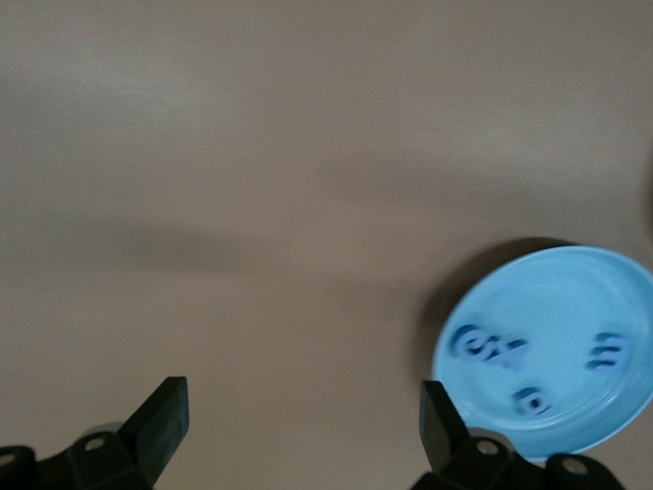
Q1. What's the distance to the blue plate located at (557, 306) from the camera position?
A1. 0.331m

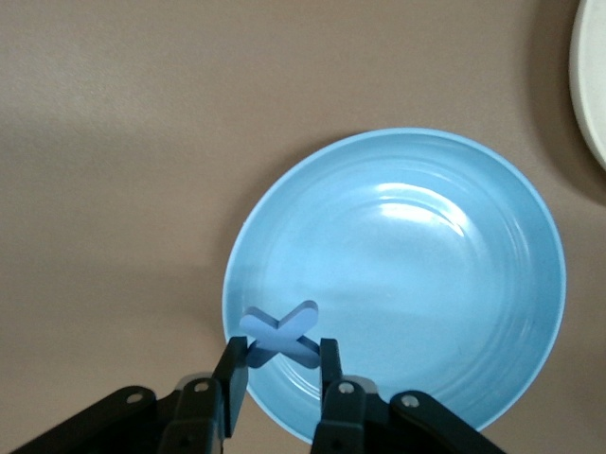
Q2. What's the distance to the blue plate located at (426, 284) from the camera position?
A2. 0.229m

